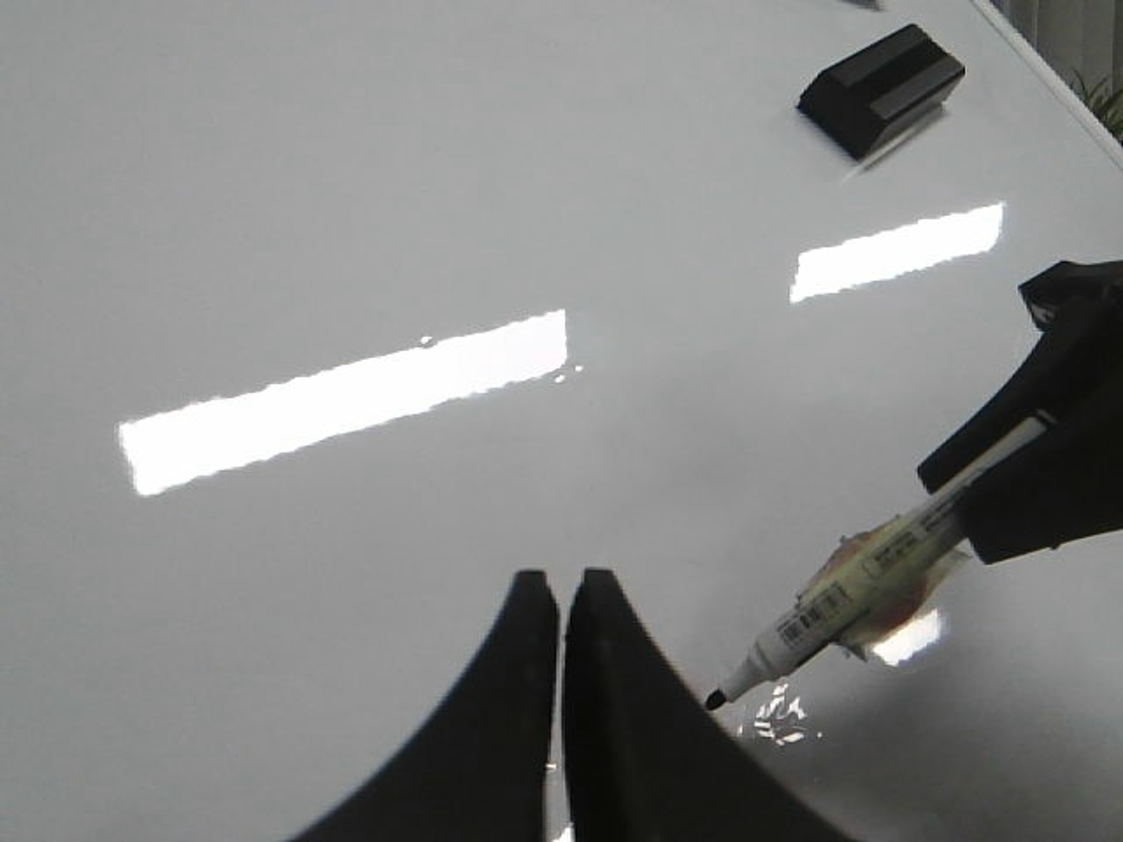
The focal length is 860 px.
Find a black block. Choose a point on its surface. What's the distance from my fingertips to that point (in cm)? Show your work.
Where the fingertips would meet: at (559, 632), depth ≈ 11.6 cm
Black block: at (881, 90), depth ≈ 49.9 cm
Ahead = object depth − fingertip depth = 49.9 − 11.6 = 38.3 cm
Right of the fingertips ≈ 18.3 cm
Down from the fingertips ≈ -20.2 cm
Straight-line distance = √(ahead² + right² + down²) = √(38.3² + 18.3² + (-20.2)²) = 47.0 cm
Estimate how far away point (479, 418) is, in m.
0.320
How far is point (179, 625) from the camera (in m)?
0.250
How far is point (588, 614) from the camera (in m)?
0.098
